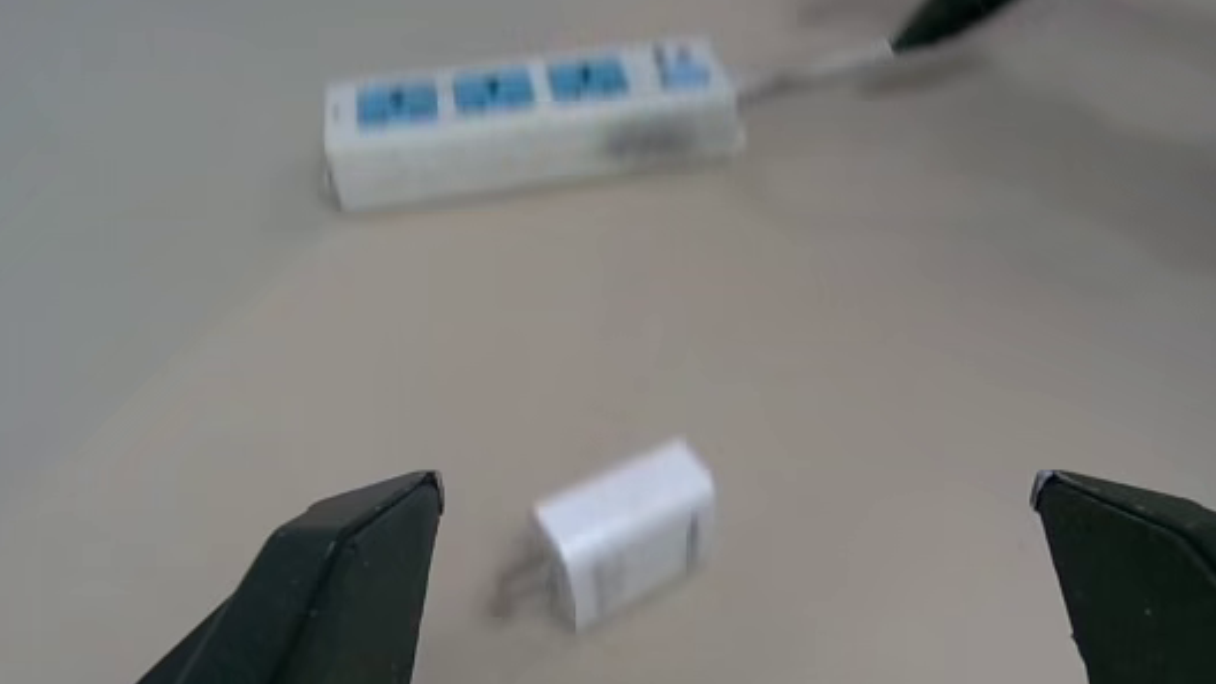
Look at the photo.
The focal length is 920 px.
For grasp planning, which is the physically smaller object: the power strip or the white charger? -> white charger
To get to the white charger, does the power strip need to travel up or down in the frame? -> down
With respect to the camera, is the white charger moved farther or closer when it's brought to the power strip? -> farther
